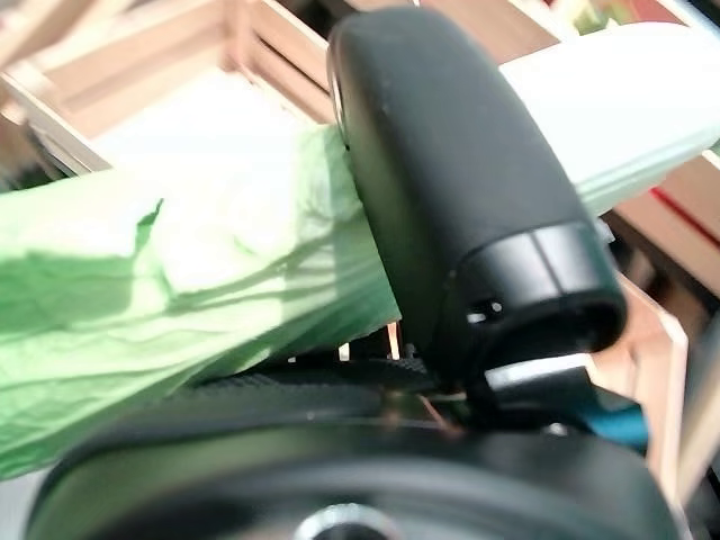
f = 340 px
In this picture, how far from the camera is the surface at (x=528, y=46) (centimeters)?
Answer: Roughly 41.0 centimeters.
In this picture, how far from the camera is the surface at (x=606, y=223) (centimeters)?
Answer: Roughly 49.7 centimeters.
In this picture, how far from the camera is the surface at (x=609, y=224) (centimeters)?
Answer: Roughly 49.6 centimeters.
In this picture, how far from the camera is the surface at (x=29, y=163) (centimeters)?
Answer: Roughly 49.8 centimeters.
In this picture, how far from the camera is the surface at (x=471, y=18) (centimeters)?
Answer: Roughly 42.3 centimeters.
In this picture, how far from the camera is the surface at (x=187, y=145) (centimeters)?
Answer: Roughly 53.6 centimeters.
